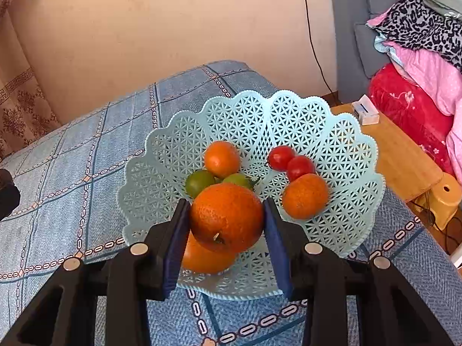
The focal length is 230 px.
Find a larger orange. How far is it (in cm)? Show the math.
Pixel: (221, 157)
Endpoints: (205, 166), (237, 151)
Apparent span = √((237 − 205)² + (166 − 151)²) = 35 px
Physical span ≈ 3.6 cm
Depth = focal length × physical span / apparent span = 230 × 3.6 / 35 = 23.7 cm
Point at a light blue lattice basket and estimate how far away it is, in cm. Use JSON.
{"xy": [257, 123], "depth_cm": 26.5}
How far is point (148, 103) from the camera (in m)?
0.439
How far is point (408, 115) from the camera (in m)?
0.886
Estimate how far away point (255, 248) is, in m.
0.174
